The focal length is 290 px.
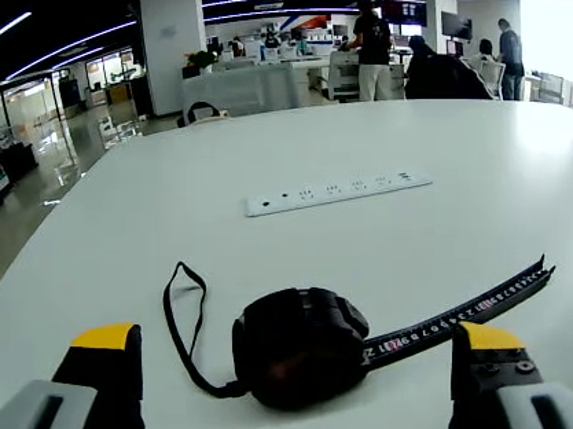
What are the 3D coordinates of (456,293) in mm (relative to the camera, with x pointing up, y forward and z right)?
(-81, 241, 164)

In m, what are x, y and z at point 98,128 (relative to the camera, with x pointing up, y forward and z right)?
(1.417, 4.139, -3.336)

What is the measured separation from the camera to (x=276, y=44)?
488.4 centimetres

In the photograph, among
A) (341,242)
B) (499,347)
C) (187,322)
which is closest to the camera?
(499,347)

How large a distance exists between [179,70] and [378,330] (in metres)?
5.363

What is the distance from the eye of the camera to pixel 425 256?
291 mm

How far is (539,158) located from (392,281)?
21.41 inches

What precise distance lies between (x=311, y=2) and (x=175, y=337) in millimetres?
6594

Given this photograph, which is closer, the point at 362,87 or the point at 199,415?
the point at 199,415

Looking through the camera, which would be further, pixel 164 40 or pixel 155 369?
pixel 164 40

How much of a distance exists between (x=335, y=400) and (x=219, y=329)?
121 mm

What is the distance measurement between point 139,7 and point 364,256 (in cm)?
588.8

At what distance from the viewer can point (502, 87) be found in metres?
2.982

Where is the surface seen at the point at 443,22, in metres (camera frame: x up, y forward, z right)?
(2.757, 3.051, 2.225)

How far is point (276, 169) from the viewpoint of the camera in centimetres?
51.7

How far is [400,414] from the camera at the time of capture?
6.25 inches

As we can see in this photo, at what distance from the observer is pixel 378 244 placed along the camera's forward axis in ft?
1.053

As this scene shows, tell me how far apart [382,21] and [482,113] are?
217.7 cm

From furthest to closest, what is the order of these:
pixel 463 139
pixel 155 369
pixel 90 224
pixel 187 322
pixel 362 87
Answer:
pixel 362 87
pixel 463 139
pixel 90 224
pixel 187 322
pixel 155 369

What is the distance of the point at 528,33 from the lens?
3205mm

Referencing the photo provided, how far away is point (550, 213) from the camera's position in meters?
0.307

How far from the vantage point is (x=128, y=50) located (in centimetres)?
468.7

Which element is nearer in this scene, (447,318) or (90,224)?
(447,318)
